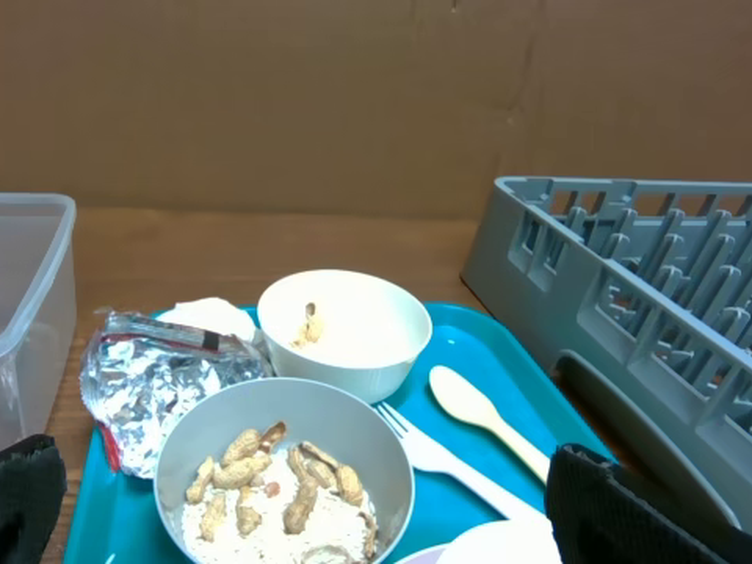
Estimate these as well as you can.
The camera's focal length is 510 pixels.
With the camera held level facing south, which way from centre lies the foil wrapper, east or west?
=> east
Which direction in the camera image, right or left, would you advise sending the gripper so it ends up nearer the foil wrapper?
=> left
